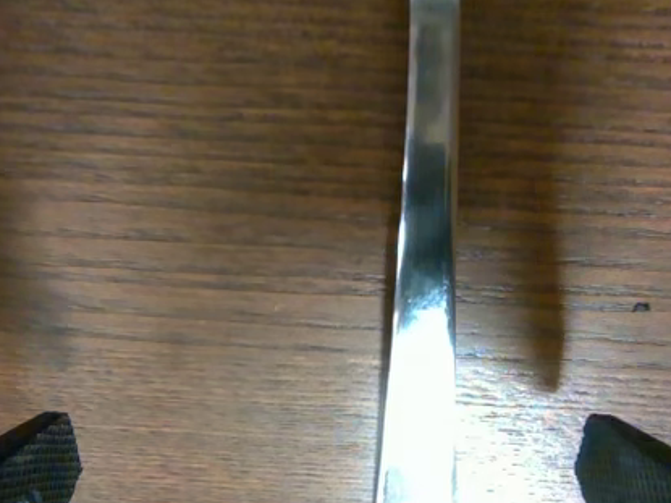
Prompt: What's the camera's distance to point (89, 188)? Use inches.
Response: Depth: 3.8 inches.

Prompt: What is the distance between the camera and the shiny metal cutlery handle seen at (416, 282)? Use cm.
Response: Roughly 9.9 centimetres from the viewpoint.

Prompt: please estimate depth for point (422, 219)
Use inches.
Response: 3.7 inches.

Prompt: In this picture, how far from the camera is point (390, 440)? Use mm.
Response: Its depth is about 109 millimetres.

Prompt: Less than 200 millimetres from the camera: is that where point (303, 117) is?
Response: yes

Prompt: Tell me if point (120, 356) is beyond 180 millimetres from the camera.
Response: no

